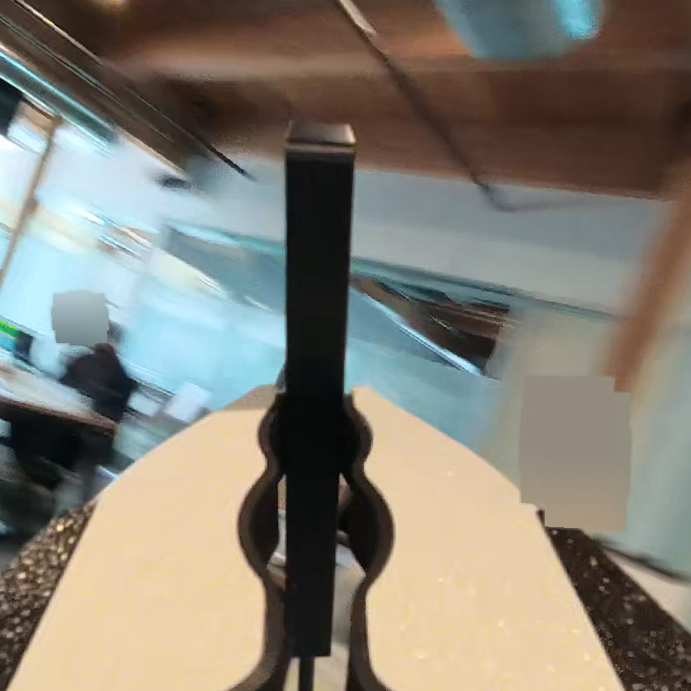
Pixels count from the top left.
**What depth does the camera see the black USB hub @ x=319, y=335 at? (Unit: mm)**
Estimated at 112 millimeters.

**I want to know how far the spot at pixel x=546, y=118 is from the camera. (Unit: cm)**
That's 448.6 centimeters.

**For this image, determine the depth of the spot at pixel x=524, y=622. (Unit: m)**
Roughly 0.075 meters from the viewpoint.

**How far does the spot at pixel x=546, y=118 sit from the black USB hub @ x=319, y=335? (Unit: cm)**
About 472.0 centimeters apart.

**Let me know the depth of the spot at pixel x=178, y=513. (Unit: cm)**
Its depth is about 9.0 centimeters.

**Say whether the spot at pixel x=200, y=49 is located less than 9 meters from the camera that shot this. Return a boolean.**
True

